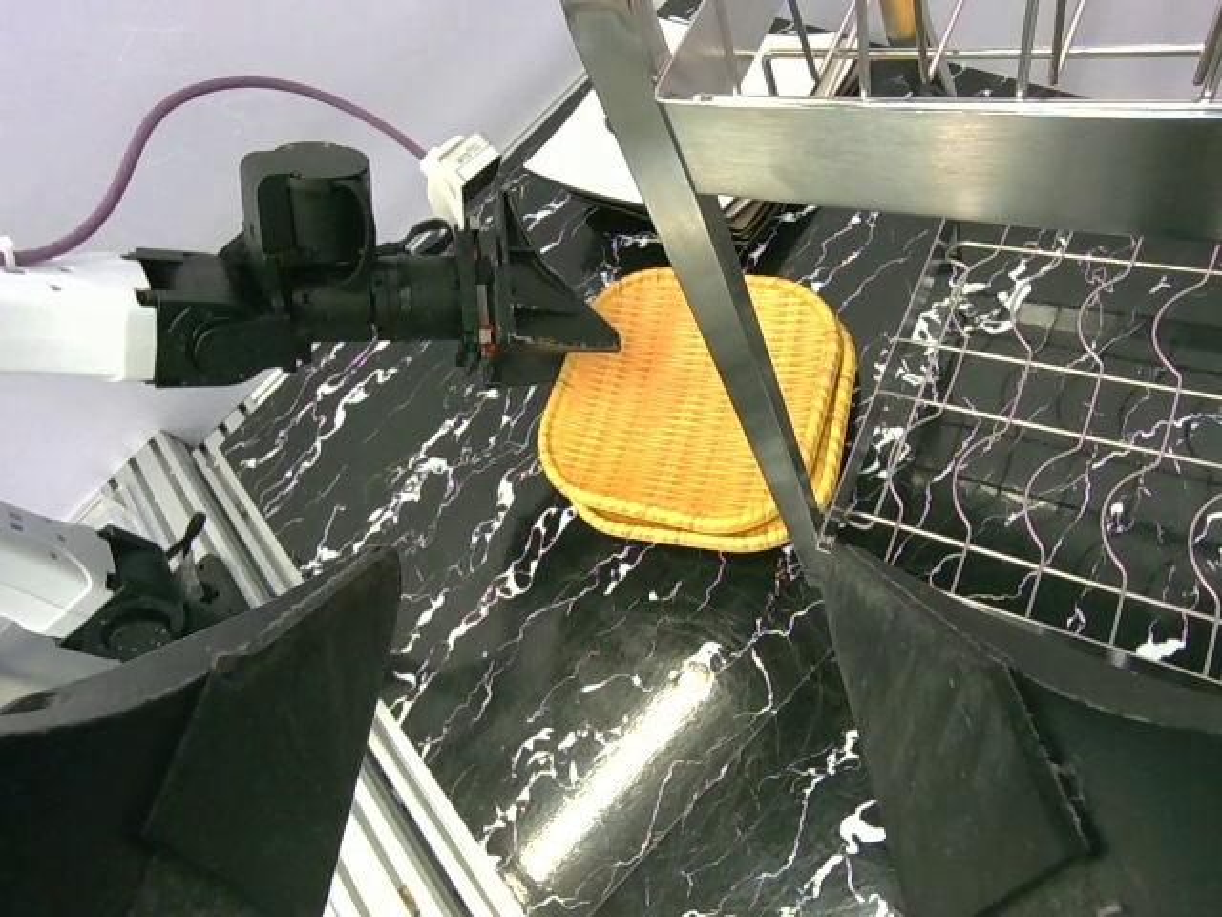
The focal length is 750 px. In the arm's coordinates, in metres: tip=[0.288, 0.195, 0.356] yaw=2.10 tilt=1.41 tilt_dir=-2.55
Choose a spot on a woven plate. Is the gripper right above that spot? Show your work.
Woven plate: at (642, 444)
Going straight down, the gripper lands at: (825, 785)
Error right in the picture ≈ -0.095 m
Error up in the picture ≈ 0.233 m
Picture right, in the arm's axes = (cos(yaw), sin(yaw)) = (cos(2.10), sin(2.10)) = (-0.505, 0.863)
Picture up, in the arm's axes = (-sin(yaw), cos(yaw)) = (-0.863, -0.505)
Move = error right × picture right + error up × picture up = -0.095 × (-0.505, 0.863) + 0.233 × (-0.863, -0.505) = (-0.153, -0.200) m
New position = tip + move = (0.288, 0.195) + (-0.153, -0.200) = (0.135, -0.005) m
Distance to move = √((-0.153)² + (-0.200)²) = 0.252 m
Lined up (within 0.02 m)? 0.252 ≥ 0.02, so no
